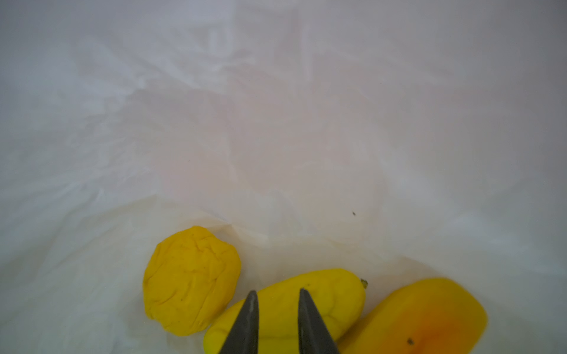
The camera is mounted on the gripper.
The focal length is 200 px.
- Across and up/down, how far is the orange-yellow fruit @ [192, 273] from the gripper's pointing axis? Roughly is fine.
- 6cm left, 3cm down
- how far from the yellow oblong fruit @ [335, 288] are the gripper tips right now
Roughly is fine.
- 8cm
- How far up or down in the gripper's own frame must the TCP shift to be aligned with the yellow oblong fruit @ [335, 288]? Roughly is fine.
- 5cm down
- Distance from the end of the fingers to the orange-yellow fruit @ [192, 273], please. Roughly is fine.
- 8cm
